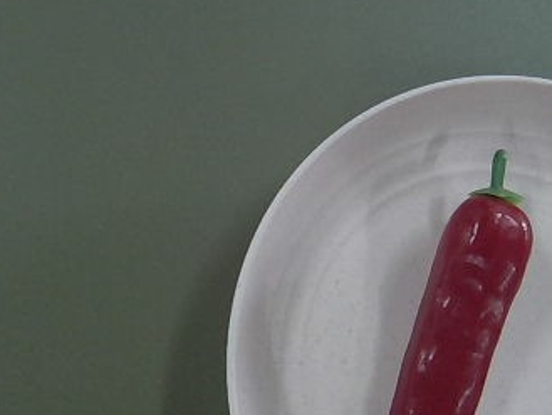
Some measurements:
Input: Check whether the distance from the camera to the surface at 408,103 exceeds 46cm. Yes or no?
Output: no
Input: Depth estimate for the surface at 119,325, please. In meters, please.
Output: 0.30m.
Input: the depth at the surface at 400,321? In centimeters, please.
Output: I'd estimate 31cm.
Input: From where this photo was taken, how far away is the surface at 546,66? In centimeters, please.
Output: It's roughly 36cm from the lens.
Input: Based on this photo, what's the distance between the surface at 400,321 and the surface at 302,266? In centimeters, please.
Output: Approximately 5cm.
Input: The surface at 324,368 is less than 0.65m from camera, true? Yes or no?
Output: yes
